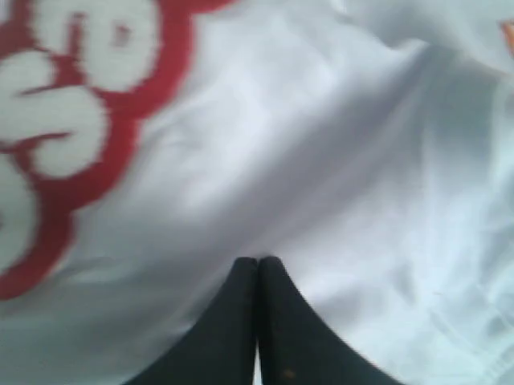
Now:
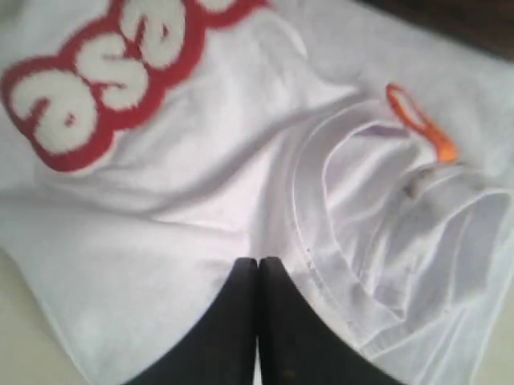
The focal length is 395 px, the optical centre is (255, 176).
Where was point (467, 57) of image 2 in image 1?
out of view
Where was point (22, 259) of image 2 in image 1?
out of view
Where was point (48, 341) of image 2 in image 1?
out of view
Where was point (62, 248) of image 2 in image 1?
out of view
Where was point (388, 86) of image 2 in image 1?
out of view
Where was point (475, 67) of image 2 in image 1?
out of view
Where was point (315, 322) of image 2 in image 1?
on the gripper
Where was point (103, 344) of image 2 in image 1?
out of view
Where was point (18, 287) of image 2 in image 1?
out of view
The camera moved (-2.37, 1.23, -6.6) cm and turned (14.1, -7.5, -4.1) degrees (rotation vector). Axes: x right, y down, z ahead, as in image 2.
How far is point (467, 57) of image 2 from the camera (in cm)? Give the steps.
Same point in image 1: out of view, so can't triangulate
Depth by eye: about 24.6 cm
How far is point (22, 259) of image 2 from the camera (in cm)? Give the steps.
Same point in image 1: out of view, so can't triangulate
Depth by eye: about 22.5 cm
